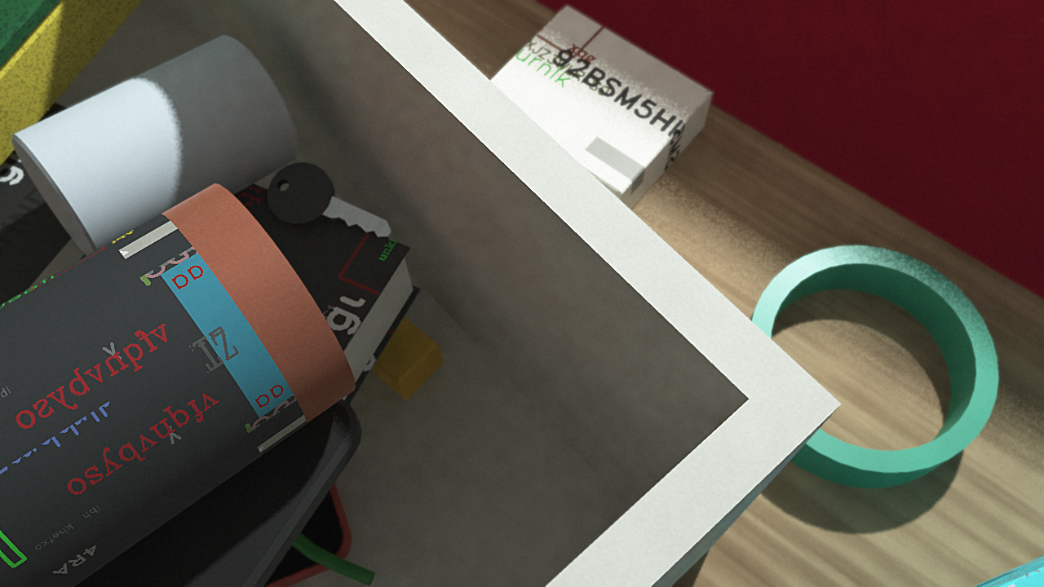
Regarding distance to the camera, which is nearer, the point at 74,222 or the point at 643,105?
the point at 74,222

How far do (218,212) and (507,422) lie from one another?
0.570ft

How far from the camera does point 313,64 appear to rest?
0.964ft

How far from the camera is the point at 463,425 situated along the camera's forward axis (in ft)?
1.177

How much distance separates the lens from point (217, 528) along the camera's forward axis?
24.0cm

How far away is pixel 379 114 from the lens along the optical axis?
0.884ft

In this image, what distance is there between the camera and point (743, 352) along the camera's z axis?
19.0 centimetres

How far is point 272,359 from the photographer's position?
20.8 cm

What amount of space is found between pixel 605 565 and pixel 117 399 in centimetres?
10.8

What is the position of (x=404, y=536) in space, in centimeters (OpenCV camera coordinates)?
(-4.4, 9.1, 34.1)

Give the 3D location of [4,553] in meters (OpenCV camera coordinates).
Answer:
(-0.106, 0.053, 0.187)

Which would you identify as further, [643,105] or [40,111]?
[643,105]

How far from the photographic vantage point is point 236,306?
0.204 meters

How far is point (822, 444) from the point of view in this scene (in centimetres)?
33.0

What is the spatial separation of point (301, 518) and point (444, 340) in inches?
5.58

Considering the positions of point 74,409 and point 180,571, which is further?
point 180,571

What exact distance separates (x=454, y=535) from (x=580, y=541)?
4.7cm
